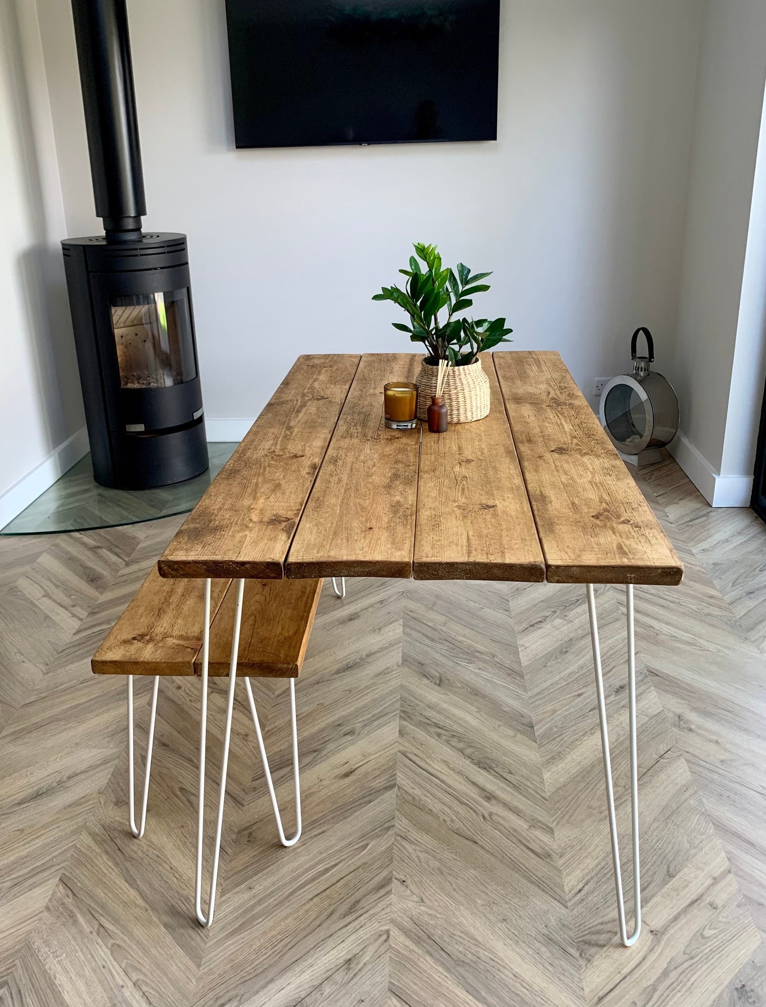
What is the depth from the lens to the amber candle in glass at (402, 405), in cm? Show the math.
Edges: (400, 381), (400, 429)
Actual size parallel to the image plane ≈ 11.2 cm
Apparent size = 429 − 381 = 48 px
Focal length ≈ 870 px
Depth = focal length × actual size / apparent size = 870 × 11.2 / 48 = 203.0 cm
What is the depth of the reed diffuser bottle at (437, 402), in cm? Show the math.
Edges: (440, 359), (437, 432)
Actual size parallel to the image plane ≈ 17.0 cm
Apparent size = √((440 − 437)² + (432 − 359)²) = 73 px
Depth = focal length × actual size / apparent size = 870 × 17.0 / 73 = 202.6 cm
